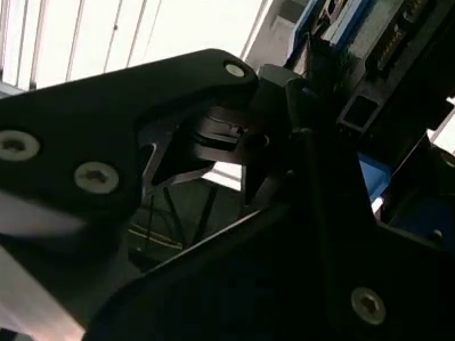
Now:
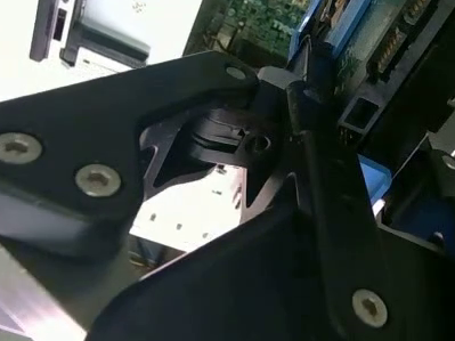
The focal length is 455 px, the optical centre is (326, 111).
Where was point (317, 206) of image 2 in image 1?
on the gripper
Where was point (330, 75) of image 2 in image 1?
moved
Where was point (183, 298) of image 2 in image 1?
on the gripper
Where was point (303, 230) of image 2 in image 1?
on the gripper
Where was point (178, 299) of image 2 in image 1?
on the gripper
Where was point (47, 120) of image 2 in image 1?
on the gripper
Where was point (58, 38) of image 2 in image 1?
out of view
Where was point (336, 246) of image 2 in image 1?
on the gripper
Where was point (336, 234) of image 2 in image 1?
on the gripper
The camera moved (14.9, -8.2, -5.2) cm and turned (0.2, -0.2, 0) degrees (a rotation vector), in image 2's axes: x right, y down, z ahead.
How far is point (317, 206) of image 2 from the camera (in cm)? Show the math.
Same point in image 1: it moves with the camera, so can't triangulate
Estimated depth: about 7.8 cm
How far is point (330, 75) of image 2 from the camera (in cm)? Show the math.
Same point in image 1: it moved, so can't triangulate
Estimated depth: about 13.3 cm
